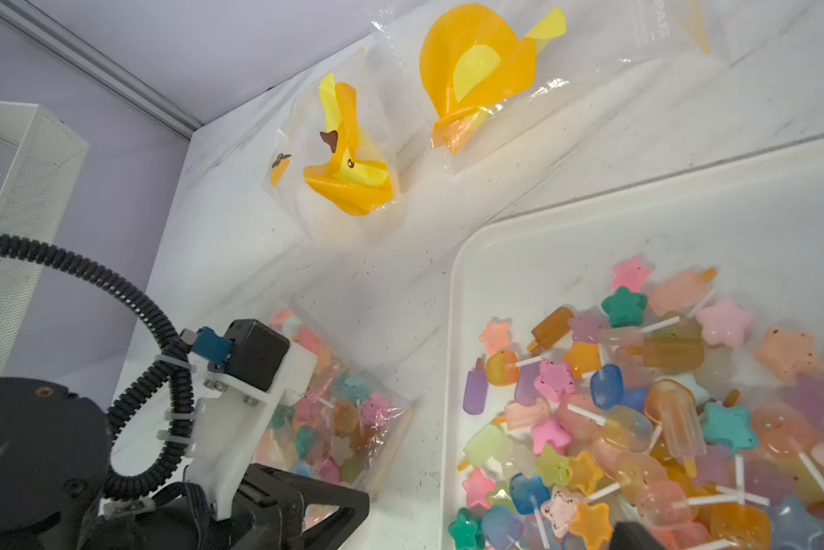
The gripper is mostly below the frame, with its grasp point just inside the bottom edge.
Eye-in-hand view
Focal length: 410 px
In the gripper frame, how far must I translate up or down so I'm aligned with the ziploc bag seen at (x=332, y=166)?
1.5 in up
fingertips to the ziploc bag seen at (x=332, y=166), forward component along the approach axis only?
12.2 in
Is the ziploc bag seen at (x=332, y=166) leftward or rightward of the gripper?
Left
